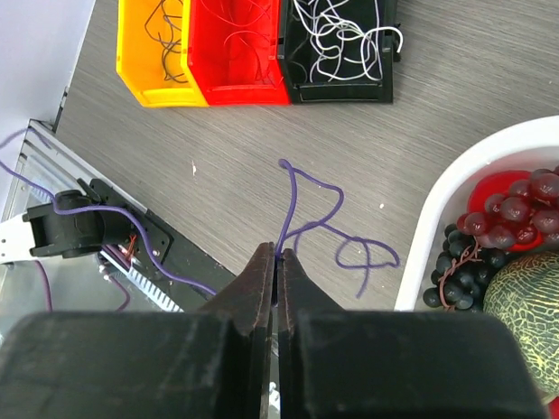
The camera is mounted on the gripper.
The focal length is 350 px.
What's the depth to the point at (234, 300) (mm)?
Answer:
~87 mm
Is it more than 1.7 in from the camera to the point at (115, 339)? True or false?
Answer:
False
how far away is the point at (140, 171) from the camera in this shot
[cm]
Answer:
~57.5 cm
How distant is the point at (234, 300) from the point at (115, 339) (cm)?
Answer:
~5.5 cm
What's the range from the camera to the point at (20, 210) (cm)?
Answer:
~71.5 cm
